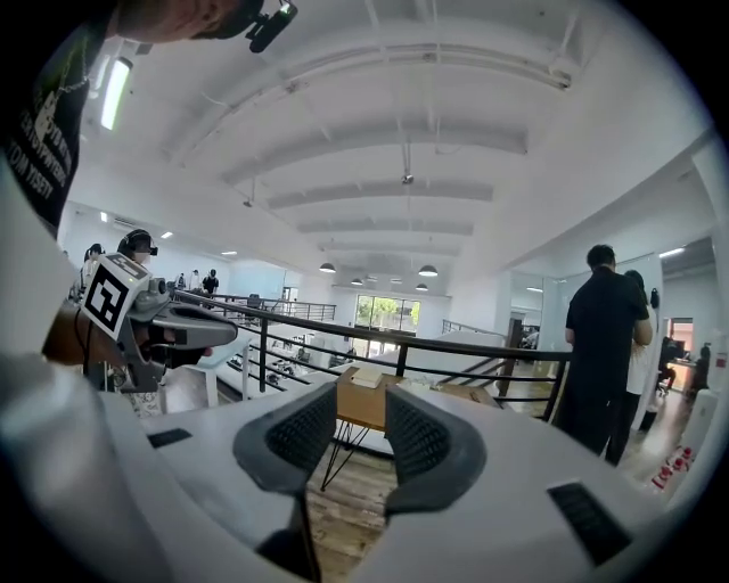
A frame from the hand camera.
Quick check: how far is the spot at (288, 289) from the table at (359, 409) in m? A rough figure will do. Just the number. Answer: 5.7
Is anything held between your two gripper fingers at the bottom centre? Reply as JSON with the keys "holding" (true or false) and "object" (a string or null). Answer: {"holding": false, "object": null}
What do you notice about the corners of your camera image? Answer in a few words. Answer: Dark, from the round fisheye view
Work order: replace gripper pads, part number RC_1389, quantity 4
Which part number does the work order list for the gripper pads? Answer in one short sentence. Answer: The part number listed is RC_1389.
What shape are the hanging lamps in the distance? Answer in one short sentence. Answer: The hanging lamps are dome-shaped.
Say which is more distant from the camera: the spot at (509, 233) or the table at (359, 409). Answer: spot at (509, 233)
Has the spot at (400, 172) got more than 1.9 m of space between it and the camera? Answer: yes
